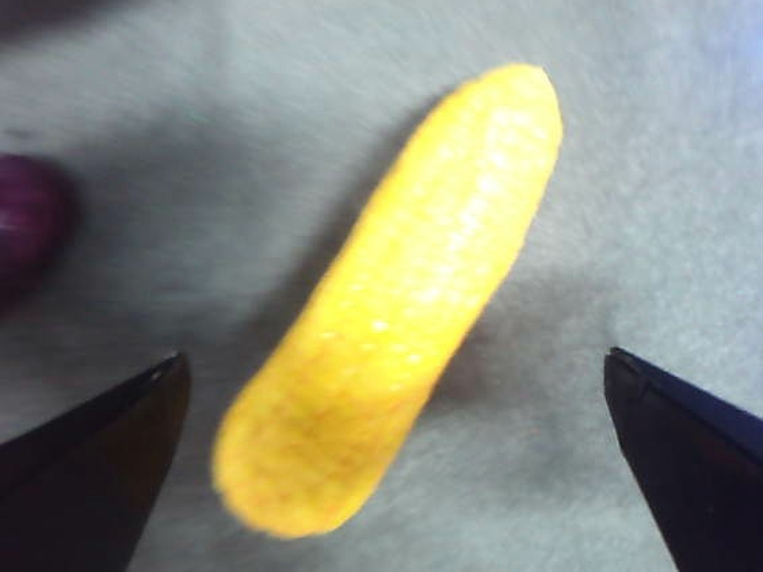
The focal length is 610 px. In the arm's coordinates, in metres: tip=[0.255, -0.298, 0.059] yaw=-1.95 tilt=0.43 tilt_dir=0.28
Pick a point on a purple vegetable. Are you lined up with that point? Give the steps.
Purple vegetable: pixel (16, 209)
Spot straight below the gripper: (419, 355)
Gap right in the image ≈ -0.118 m
Gap up in the image ≈ 0.038 m
Image right, in the arm's axes = (cos(yaw), sin(yaw)) = (cos(-1.95), sin(-1.95)) = (-0.370, -0.929)
Image up, in the arm's axes = (-sin(yaw), cos(yaw)) = (0.929, -0.370)
Move = gap right * image right + gap up * image up = -0.118 * (-0.370, -0.929) + 0.038 * (0.929, -0.370) = (0.079, 0.096) m
Goal = tip + move = (0.255, -0.298) + (0.079, 0.096) = (0.334, -0.202) m
Distance to move = sqrt(0.079^2 + 0.096^2) = 0.124 m
Lined up (within 0.02 m)? 0.124 >= 0.02, so no
